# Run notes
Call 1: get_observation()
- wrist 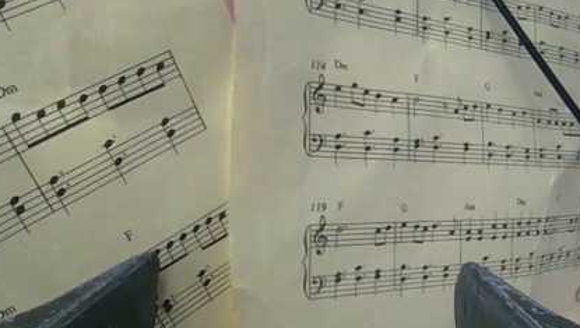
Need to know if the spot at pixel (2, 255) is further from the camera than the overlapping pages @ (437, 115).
No
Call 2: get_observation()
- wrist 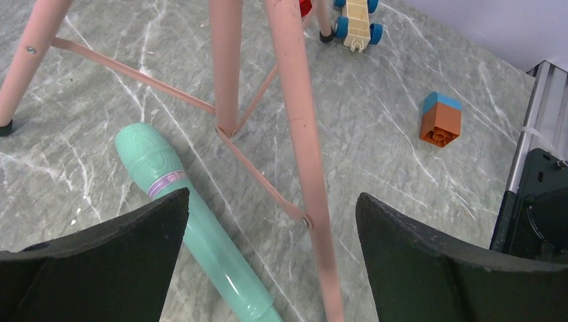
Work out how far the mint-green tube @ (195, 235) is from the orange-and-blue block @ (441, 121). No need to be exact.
About 30cm
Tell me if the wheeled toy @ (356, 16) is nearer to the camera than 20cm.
No
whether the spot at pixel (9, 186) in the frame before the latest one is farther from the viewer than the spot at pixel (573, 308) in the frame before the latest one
No
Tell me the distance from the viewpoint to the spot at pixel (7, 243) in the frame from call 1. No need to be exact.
About 14cm
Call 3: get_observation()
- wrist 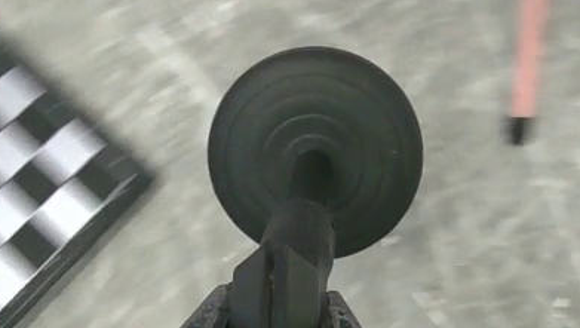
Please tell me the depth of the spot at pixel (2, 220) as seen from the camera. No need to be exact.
About 50cm
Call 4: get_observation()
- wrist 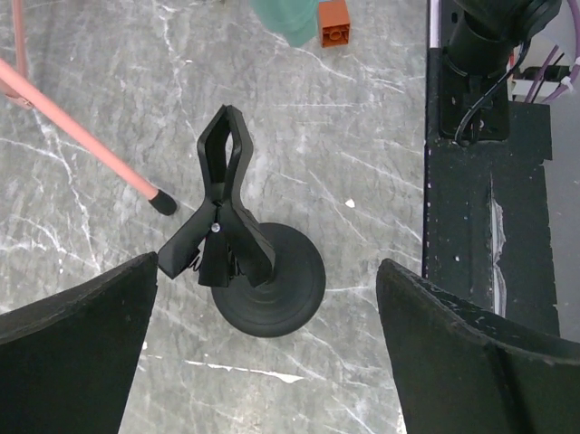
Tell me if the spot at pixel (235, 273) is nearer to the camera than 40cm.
Yes
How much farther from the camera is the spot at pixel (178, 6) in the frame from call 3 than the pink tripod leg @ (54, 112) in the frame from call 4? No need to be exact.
26cm
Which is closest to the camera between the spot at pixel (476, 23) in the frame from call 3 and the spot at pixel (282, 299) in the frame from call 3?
The spot at pixel (282, 299) in the frame from call 3
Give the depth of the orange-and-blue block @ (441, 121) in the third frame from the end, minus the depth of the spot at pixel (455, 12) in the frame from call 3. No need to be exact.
-24cm
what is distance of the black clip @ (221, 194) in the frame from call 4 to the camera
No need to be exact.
About 17cm
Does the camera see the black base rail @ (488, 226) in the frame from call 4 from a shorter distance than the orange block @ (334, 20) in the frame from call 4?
Yes
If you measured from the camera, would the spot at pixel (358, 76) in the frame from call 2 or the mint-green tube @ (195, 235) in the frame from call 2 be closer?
The mint-green tube @ (195, 235) in the frame from call 2
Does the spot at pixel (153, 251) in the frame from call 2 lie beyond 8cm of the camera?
Yes
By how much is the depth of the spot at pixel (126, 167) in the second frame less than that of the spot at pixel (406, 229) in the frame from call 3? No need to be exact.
25cm
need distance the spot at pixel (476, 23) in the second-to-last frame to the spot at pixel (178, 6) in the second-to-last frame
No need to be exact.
About 26cm
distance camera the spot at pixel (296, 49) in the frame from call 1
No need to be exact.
About 17cm
